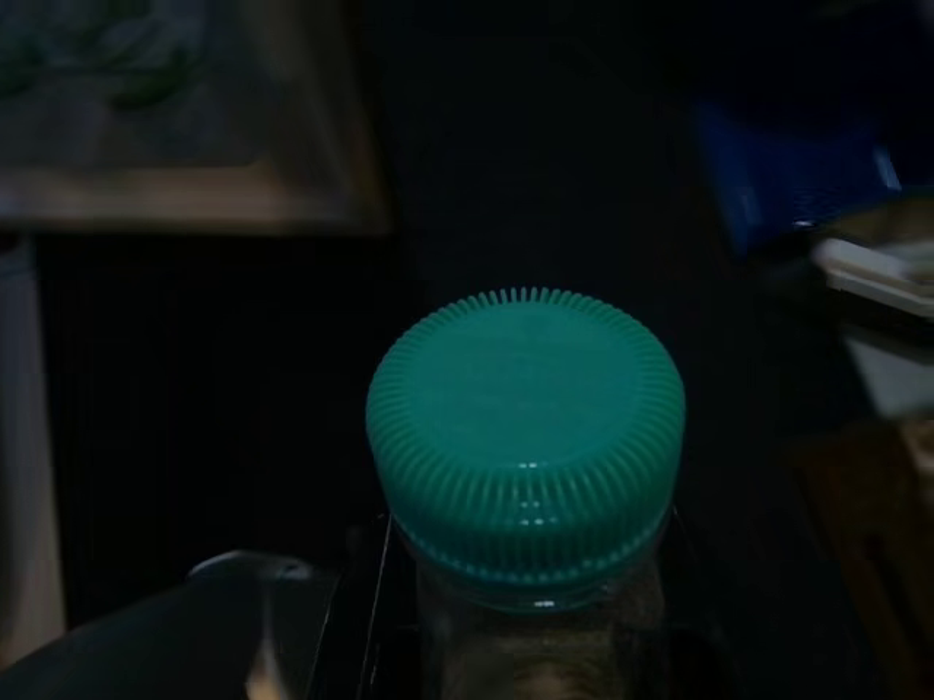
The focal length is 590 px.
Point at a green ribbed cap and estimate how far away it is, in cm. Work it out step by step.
Location: (527, 407)
Opposite edges: (369, 439), (680, 439)
Apparent span = 680 − 369 = 311 px
True span ≈ 3.5 cm
Distance from the camera = focal length × true span ÷ apparent span = 590 × 3.5 ÷ 311 = 6.6 cm
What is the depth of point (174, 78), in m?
0.293
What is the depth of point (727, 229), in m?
0.671
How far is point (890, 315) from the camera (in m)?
0.667
